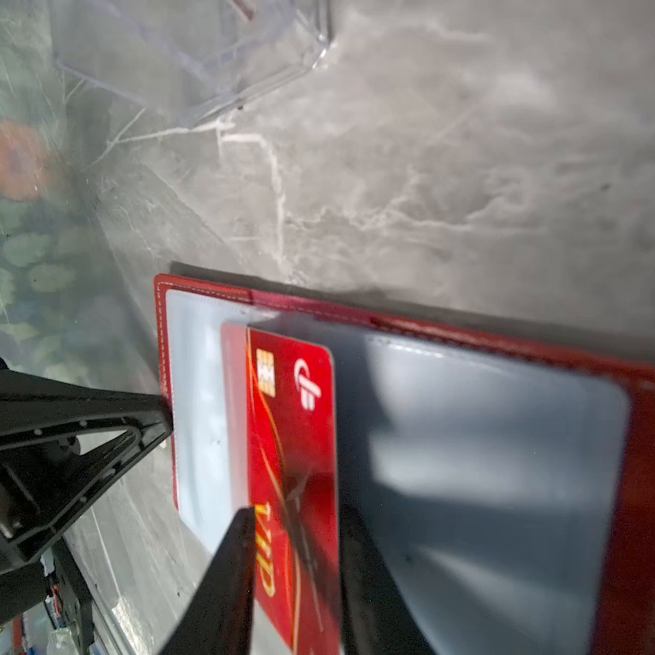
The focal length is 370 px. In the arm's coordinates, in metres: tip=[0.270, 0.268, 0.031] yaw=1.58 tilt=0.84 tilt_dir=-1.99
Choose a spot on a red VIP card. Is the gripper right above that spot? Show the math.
Red VIP card: pixel (292, 481)
Where the gripper would land: (287, 527)
Gap right in the picture ≈ 0.002 m
Gap up in the picture ≈ 0.013 m
Picture right, in the arm's axes = (cos(yaw), sin(yaw)) = (cos(1.58), sin(1.58)) = (-0.009, 1.000)
Picture up, in the arm's axes = (-sin(yaw), cos(yaw)) = (-1.000, -0.009)
Move = gap right × picture right + gap up × picture up = 0.002 × (-0.009, 1.000) + 0.013 × (-1.000, -0.009) = (-0.013, 0.002) m
Goal = tip + move = (0.270, 0.268) + (-0.013, 0.002) = (0.257, 0.270) m
Distance to move = √((-0.013)² + 0.002²) = 0.013 m
Lined up (within 0.02 m)? 0.013 < 0.02, so yes
